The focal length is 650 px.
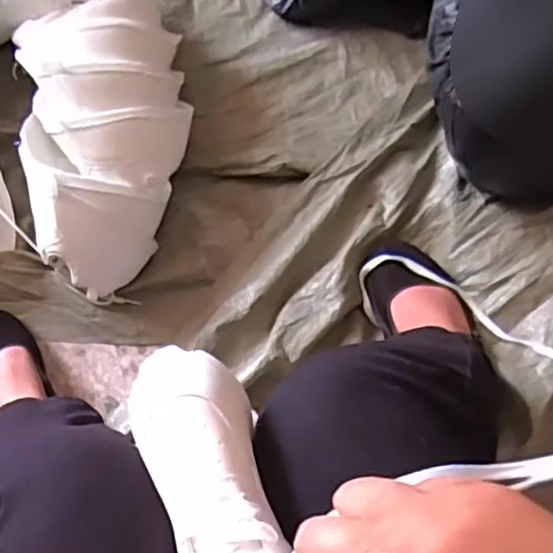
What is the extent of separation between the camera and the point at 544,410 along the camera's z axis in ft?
2.430

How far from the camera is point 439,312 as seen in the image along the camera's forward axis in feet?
2.488

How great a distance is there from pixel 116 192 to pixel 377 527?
0.616 metres

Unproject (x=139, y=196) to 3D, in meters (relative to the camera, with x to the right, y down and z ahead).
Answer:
(-0.167, -0.090, 0.804)

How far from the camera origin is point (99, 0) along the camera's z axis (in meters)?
0.833

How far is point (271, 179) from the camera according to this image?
2.933ft

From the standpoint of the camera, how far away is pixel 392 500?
245mm

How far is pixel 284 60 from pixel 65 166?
324mm

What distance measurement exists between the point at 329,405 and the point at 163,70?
2.004ft

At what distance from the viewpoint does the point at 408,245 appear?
0.850 meters

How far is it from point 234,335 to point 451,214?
292 mm

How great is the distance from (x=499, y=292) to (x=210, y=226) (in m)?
0.352

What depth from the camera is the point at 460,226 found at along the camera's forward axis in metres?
0.851

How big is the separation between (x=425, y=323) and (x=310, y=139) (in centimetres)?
31.5

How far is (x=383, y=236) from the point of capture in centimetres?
84.8

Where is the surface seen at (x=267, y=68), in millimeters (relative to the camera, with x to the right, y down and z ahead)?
(-21, -260, 952)

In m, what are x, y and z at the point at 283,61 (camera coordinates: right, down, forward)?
(0.000, -0.267, 0.955)

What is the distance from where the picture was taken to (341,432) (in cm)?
33.9
